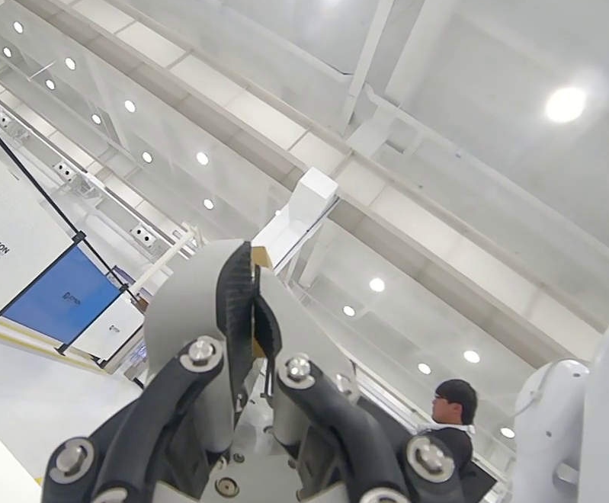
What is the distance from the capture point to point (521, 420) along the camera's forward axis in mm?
451

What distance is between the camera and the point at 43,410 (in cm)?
227.6

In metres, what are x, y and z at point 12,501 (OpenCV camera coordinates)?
(-0.393, 0.338, 0.413)

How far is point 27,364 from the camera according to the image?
2728mm

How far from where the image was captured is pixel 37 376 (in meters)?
2.698

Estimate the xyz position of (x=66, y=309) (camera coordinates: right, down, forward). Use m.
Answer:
(-2.477, 0.600, 3.503)

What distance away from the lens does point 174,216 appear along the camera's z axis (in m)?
6.286

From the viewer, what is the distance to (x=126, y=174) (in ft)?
20.701

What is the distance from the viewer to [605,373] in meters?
0.274

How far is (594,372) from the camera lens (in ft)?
0.941

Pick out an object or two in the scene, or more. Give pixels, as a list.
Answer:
- key (261, 254)
